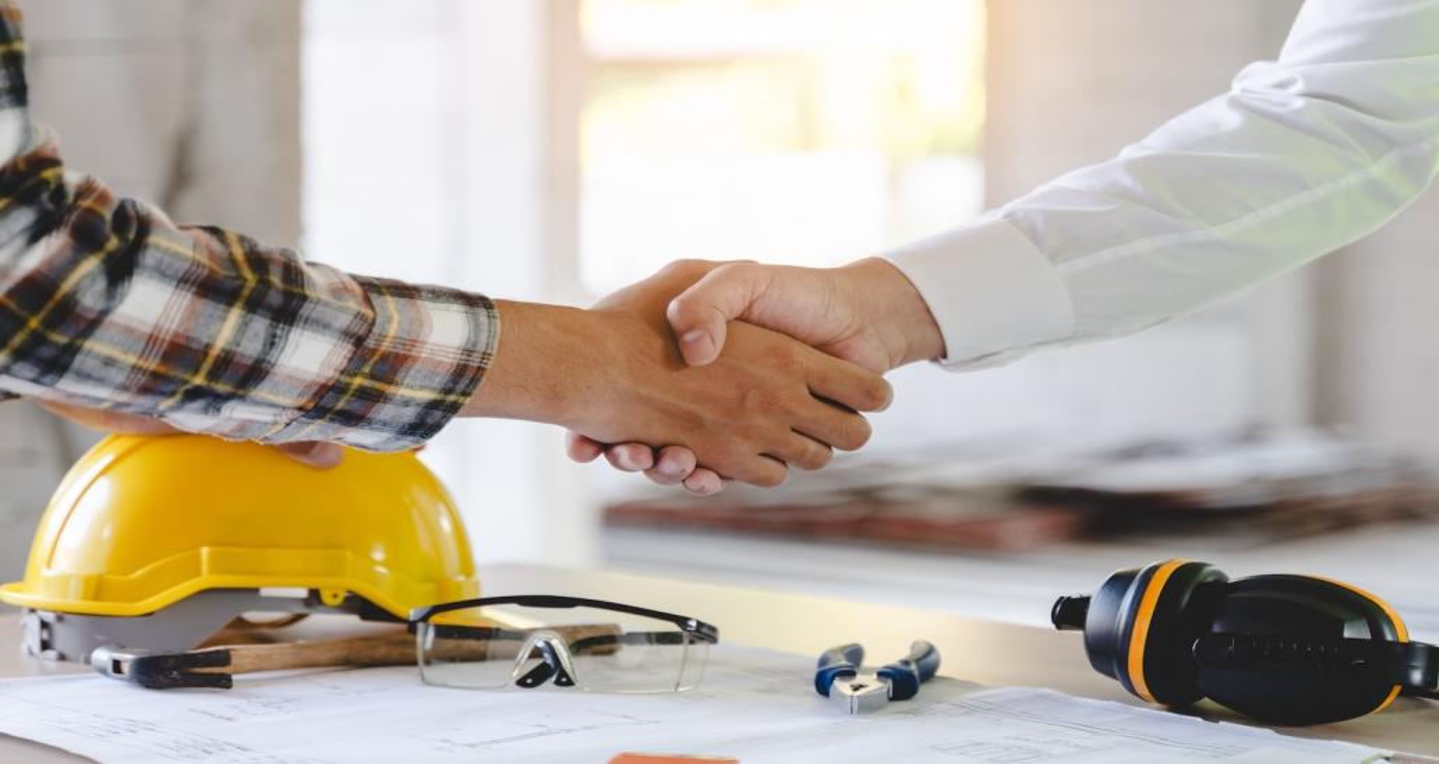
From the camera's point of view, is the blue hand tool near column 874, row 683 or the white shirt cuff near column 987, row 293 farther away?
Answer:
Measured from the camera, the farther of the white shirt cuff near column 987, row 293 and the blue hand tool near column 874, row 683 is the white shirt cuff.
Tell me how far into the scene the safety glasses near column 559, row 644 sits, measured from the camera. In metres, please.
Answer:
The depth of the safety glasses near column 559, row 644 is 1.177 metres.
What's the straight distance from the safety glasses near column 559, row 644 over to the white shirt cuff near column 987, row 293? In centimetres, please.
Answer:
In the real scene, the safety glasses near column 559, row 644 and the white shirt cuff near column 987, row 293 are separated by 39.0 centimetres, point to point.
